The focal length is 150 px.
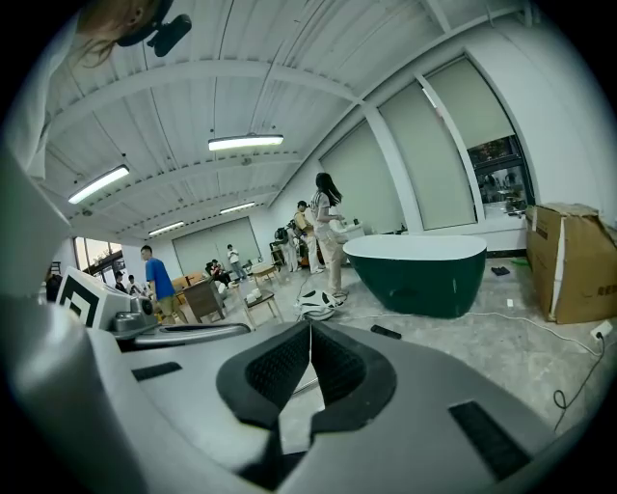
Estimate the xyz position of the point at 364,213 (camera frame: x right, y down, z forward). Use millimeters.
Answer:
(1126, -689, 2863)

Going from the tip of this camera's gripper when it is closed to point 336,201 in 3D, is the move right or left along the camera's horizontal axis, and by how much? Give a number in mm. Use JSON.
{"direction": "right", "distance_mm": 322}

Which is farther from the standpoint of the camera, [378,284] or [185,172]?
[185,172]

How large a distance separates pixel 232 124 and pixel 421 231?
132.57 inches

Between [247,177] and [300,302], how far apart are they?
3621mm

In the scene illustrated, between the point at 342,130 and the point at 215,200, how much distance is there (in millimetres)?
4004

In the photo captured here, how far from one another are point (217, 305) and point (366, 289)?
245.0 cm

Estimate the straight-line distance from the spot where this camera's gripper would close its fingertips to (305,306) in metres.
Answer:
1.502

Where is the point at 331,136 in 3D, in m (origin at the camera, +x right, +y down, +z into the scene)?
(0.437, -2.327, 2.621)

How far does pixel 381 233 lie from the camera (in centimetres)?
269.9

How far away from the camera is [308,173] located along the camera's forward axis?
11.862 ft

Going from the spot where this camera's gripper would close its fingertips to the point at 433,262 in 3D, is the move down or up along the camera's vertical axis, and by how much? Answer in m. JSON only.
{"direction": "down", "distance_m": 0.050}

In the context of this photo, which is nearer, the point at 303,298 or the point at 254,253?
the point at 303,298

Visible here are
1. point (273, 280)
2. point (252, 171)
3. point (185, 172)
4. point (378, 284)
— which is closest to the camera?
point (378, 284)

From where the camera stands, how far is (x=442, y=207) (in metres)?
1.613

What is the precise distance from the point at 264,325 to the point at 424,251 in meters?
2.052

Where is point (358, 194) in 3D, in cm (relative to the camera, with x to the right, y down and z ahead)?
(98.8, -108.9, 283.5)

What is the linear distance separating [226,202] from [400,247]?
4748 millimetres

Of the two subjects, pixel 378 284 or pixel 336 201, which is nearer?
pixel 378 284

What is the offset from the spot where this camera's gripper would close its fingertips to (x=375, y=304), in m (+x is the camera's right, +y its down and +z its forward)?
(0.706, 0.563, 1.325)

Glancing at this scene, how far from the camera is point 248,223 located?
5.404 meters

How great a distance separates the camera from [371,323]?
1174 mm

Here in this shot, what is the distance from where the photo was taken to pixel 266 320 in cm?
184.0

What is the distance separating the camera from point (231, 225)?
5.152 m

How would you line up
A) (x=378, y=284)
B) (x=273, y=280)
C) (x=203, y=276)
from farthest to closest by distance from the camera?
(x=273, y=280)
(x=203, y=276)
(x=378, y=284)

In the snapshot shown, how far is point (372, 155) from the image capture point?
2251mm

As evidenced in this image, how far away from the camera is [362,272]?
4.302 feet
